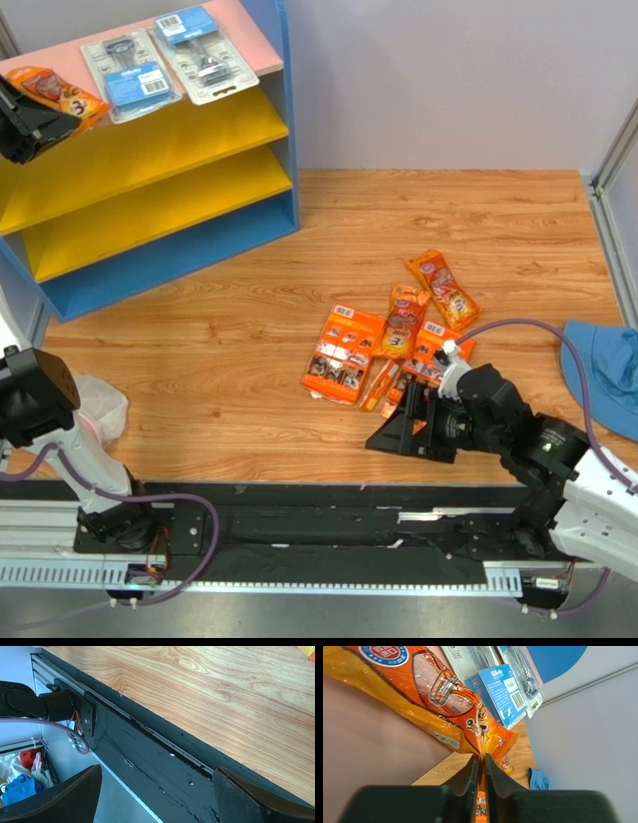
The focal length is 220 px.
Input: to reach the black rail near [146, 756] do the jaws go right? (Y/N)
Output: N
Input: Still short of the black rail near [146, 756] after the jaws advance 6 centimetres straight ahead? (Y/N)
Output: Y
